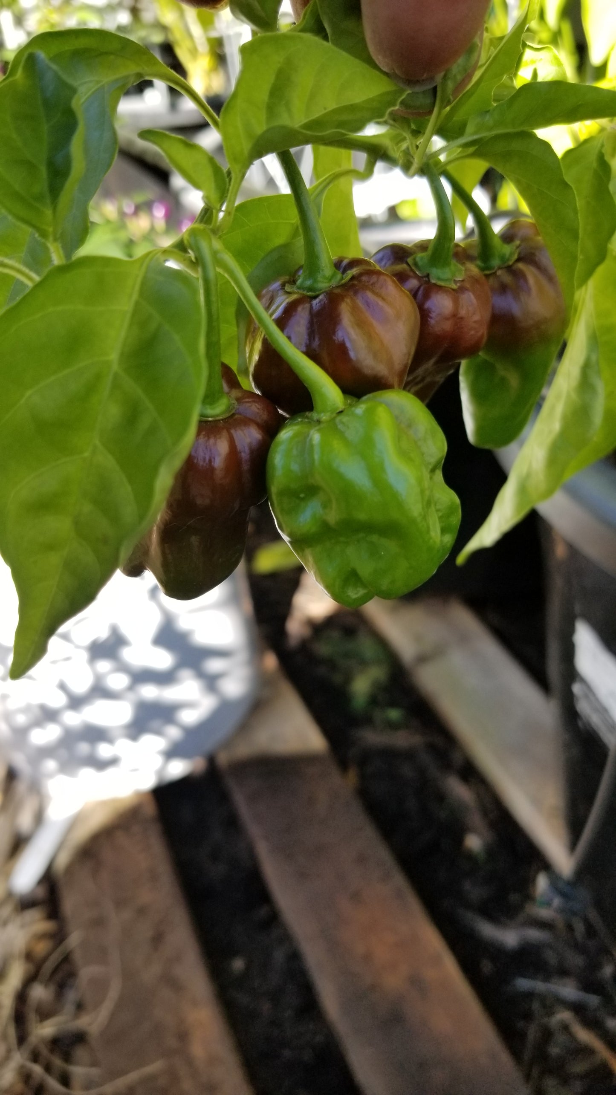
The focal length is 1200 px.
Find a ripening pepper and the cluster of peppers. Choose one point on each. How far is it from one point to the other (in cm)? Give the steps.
Ripening pepper: at (210, 498), depth ≈ 24.6 cm
Cluster of peppers: at (355, 402), depth ≈ 24.8 cm
Gap across the image ≈ 3.6 cm
Depth gap = 24.8 − 24.6 = 0.2 cm
Total distance = √(gap across the image² + depth gap²) = √(3.6² + 0.2²) = 3.6 cm
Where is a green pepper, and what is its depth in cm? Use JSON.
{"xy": [354, 478], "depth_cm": 24.5}
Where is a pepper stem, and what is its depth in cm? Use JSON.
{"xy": [210, 328], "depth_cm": 23.5}
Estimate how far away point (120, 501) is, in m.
0.211
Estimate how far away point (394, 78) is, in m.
0.224
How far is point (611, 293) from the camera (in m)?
0.285
